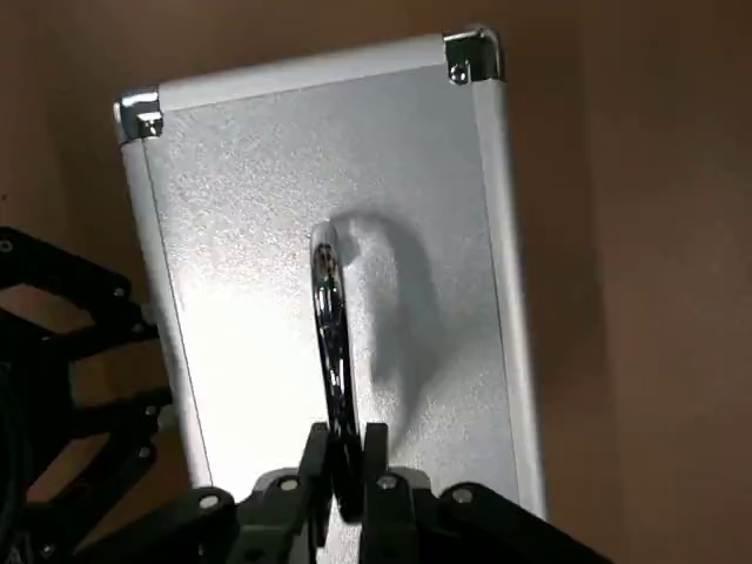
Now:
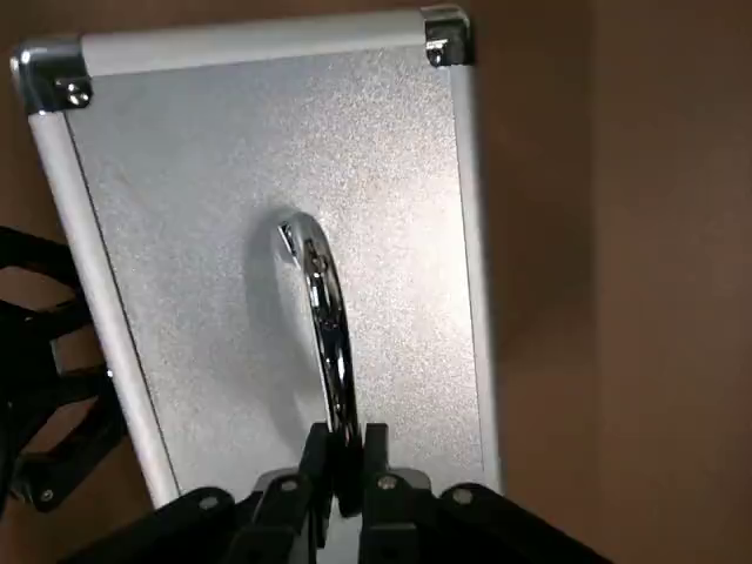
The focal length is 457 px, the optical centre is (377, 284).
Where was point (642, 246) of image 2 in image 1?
[671, 279]
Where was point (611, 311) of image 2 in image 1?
[645, 348]
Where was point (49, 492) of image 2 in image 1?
[49, 548]
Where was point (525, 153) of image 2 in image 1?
[552, 188]
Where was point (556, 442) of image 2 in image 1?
[595, 494]
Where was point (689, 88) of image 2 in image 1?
[705, 128]
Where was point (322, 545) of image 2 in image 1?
on the gripper
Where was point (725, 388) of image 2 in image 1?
out of view
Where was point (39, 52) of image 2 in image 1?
moved
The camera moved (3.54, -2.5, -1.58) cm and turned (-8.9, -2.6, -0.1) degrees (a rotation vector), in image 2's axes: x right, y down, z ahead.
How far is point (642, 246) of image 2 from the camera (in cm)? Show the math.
In image 1: (671, 279)
Lens distortion: small
Corrected for the turn = (671, 279) rotated by (8.9, 2.6, 0.1) degrees = (706, 207)
Disparity in x = 706 − 642 = 64 px
Pixels from centre = 706 − 377 = 329 px
Depth = (focal length × move right − pixels from centre × move ahead) / disparity = (457 × 3.54 − 329 × (-1.58)) / 64 = (1617.78 − (-519.82)) / 64 = 2137.6 / 64 = 33.4 cm
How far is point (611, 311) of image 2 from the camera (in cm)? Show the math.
In image 1: (645, 348)
Lens distortion: small
Corrected for the turn = (645, 348) rotated by (8.9, 2.6, 0.1) degrees = (671, 278)
Disparity in x = 671 − 611 = 60 px
Pixels from centre = 671 − 377 = 294 px
Depth = (focal length × move right − pixels from centre × move ahead) / disparity = (457 × 3.54 − 294 × (-1.58)) / 60 = (1617.78 − (-464.52)) / 60 = 2082.3 / 60 = 34.7 cm
